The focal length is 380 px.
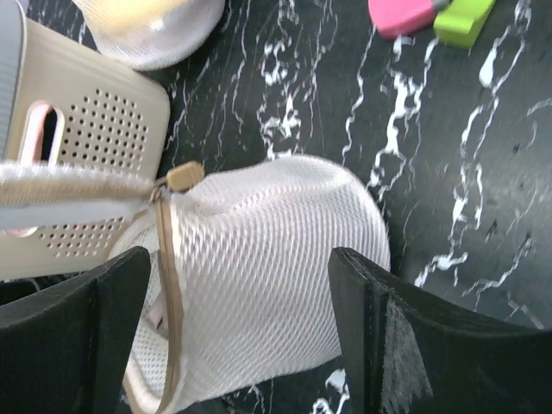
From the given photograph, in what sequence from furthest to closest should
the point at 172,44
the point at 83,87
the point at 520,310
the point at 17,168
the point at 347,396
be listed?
1. the point at 172,44
2. the point at 83,87
3. the point at 347,396
4. the point at 520,310
5. the point at 17,168

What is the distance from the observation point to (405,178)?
29.1 cm

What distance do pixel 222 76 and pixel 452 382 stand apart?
382 millimetres

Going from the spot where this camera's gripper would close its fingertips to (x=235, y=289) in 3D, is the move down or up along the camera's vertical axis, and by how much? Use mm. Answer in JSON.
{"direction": "down", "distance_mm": 20}

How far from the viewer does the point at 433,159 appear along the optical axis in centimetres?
28.2

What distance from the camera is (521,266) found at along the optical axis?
9.80 inches

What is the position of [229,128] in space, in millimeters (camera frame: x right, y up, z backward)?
(-48, 80, -385)

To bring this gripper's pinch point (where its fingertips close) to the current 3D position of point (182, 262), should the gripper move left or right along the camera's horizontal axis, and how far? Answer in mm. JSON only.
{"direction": "left", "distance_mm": 25}

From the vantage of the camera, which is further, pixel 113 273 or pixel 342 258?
pixel 342 258

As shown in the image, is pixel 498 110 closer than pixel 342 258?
No

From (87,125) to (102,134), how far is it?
18 millimetres

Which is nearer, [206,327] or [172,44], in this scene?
[206,327]

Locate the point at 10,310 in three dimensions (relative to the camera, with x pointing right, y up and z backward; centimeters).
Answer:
(-6.0, -2.3, -8.1)

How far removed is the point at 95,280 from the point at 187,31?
33.6 centimetres

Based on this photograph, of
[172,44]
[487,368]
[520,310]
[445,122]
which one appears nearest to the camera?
[487,368]

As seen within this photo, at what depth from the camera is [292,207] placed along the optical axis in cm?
21.2

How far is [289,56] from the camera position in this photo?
1.161ft

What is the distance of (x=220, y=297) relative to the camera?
172mm

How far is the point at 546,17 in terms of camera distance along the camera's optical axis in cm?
25.2

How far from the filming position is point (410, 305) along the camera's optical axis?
0.085 meters

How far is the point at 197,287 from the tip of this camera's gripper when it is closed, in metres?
0.030

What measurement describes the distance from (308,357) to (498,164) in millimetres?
182

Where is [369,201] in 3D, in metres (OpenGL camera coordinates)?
(0.064, 0.004, -0.261)

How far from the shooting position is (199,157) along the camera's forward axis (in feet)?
1.324

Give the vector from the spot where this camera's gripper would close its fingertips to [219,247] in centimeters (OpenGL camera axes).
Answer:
(-1.1, 0.0, -2.3)

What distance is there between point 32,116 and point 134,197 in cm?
22.3

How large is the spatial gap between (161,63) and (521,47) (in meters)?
0.314
